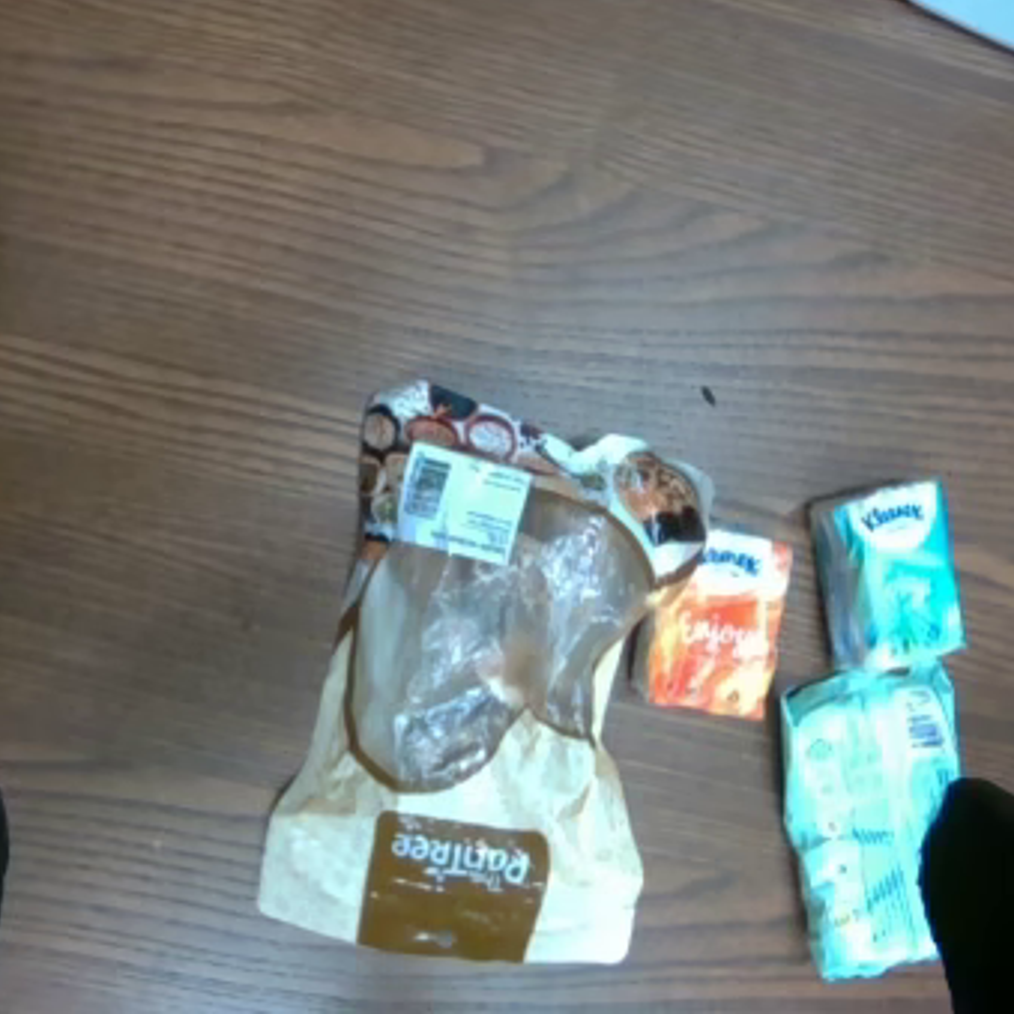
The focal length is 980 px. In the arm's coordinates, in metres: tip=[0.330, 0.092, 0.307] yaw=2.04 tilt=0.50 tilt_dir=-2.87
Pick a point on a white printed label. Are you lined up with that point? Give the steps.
White printed label: pixel (462, 501)
Going straight down, the gripper lands at: (374, 587)
Error right in the image ≈ 0.032 m
Error up in the image ≈ 0.035 m
Image right, in the arm's axes = (cos(yaw), sin(yaw)) = (cos(2.04), sin(2.04)) = (-0.452, 0.892)
Image up, in the arm's axes = (-sin(yaw), cos(yaw)) = (-0.892, -0.452)
Move = error right × image right + error up × image up = 0.032 × (-0.452, 0.892) + 0.035 × (-0.892, -0.452) = (-0.046, 0.013) m
New position = tip + move = (0.330, 0.092) + (-0.046, 0.013) = (0.284, 0.105) m
Length of the move = √((-0.046)² + 0.013²) = 0.048 m
Lined up (within 0.02 m)? 0.048 ≥ 0.02, so no
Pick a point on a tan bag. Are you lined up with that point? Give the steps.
Tan bag: pixel (447, 839)
Going straight down, the gripper lands at: (374, 587)
Error right in the image ≈ 0.029 m
Error up in the image ≈ -0.095 m
Image right, in the arm's axes = (cos(yaw), sin(yaw)) = (cos(2.04), sin(2.04)) = (-0.452, 0.892)
Image up, in the arm's axes = (-sin(yaw), cos(yaw)) = (-0.892, -0.452)
Move = error right × image right + error up × image up = 0.029 × (-0.452, 0.892) + (-0.095) × (-0.892, -0.452) = (0.072, 0.069) m
New position = tip + move = (0.330, 0.092) + (0.072, 0.069) = (0.402, 0.161) m
Length of the move = √(0.072² + 0.069²) = 0.100 m
Lined up (within 0.02 m)? 0.100 ≥ 0.02, so no
